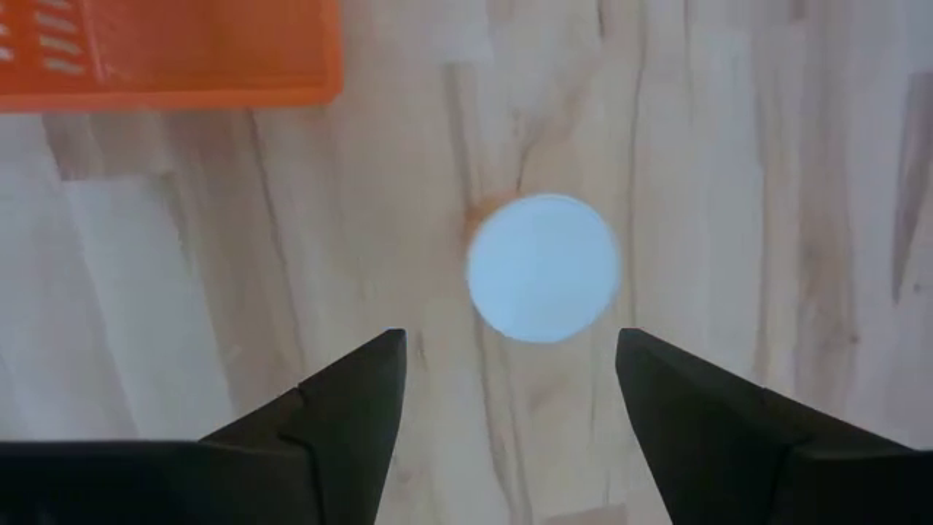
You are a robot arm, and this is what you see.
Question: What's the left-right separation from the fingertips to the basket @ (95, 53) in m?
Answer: left 0.149

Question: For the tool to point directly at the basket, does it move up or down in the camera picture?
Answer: up

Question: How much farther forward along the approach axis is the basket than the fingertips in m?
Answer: 0.095

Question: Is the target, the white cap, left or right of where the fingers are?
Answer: right

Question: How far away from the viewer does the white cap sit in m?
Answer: 0.137

